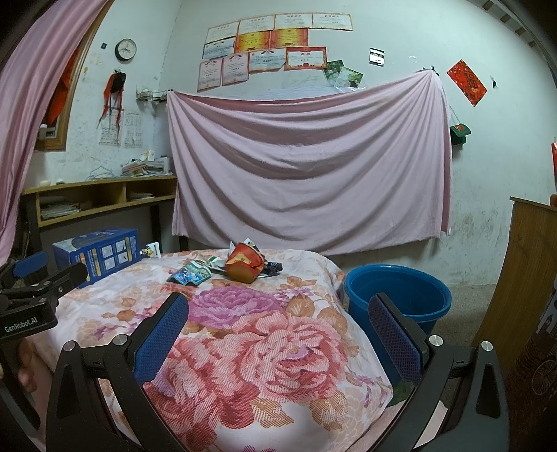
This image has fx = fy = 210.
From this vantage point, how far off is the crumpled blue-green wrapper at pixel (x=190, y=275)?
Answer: around 353 millimetres
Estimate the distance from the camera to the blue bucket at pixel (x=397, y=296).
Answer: around 510 millimetres
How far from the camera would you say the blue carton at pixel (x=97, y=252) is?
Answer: around 304 millimetres
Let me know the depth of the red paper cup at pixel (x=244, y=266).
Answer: around 363 millimetres
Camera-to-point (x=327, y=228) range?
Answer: around 1196 millimetres
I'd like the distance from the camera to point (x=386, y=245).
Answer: around 1146 millimetres
